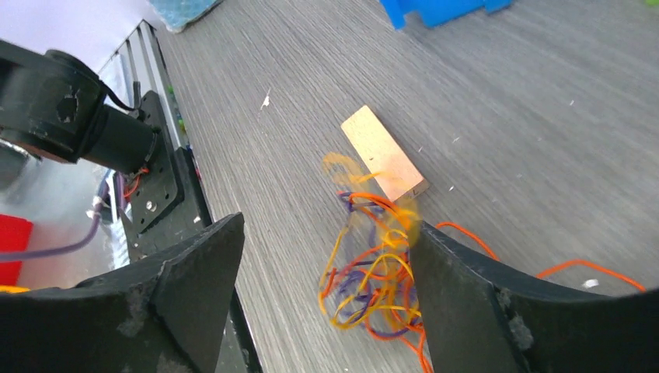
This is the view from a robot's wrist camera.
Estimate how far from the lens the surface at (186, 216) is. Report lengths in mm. 321 mm.
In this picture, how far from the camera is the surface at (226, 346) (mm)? 248 mm.
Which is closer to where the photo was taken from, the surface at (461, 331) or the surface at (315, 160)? The surface at (461, 331).
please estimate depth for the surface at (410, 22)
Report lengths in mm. 262 mm.
